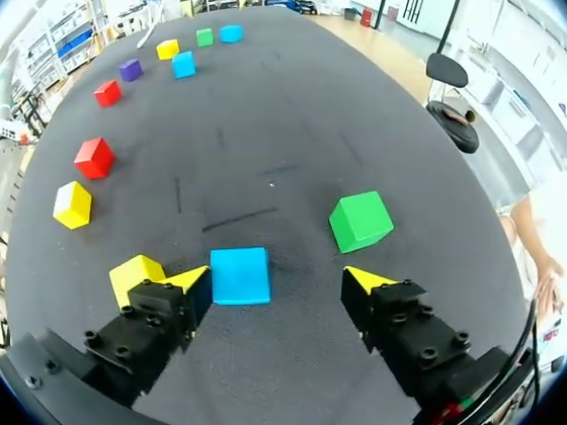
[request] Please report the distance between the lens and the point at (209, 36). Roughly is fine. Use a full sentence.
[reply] The camera sees the point at (209, 36) at a depth of 281 mm.
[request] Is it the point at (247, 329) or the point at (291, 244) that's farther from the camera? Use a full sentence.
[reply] Looking at the point at (247, 329) and the point at (291, 244), the one further back is the point at (291, 244).
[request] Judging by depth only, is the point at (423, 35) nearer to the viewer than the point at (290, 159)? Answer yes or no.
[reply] No
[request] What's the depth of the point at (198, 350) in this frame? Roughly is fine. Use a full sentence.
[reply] The z-distance from the camera to the point at (198, 350) is 110 mm.
